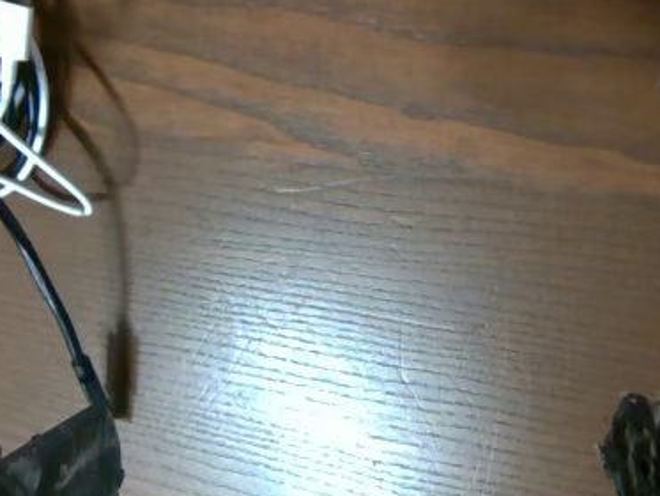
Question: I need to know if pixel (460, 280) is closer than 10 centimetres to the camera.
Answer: No

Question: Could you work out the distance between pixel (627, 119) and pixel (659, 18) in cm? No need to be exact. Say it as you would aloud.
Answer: Three centimetres

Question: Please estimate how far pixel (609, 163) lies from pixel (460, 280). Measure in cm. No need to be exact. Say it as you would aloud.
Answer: Seven centimetres

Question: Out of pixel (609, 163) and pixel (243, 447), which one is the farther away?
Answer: Pixel (243, 447)

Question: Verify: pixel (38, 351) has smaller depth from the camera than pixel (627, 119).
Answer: No

